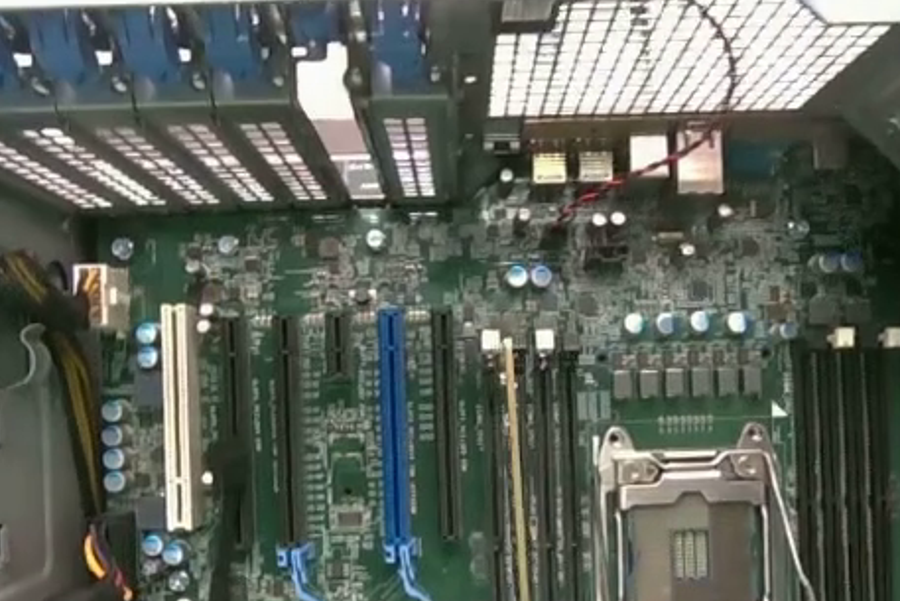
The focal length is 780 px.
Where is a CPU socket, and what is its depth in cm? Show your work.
Position in the image: (688, 550)
Opposite edges: (595, 555), (772, 550)
Size in the image = √((772 − 595)² + (555 − 550)²) = 177 px
True size ≈ 7.1 cm
Distance from the camera = focal length × true size ÷ size in the image = 780 × 7.1 ÷ 177 = 31.3 cm
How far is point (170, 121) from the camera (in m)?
0.210
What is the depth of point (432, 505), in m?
0.309
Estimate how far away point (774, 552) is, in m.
0.311
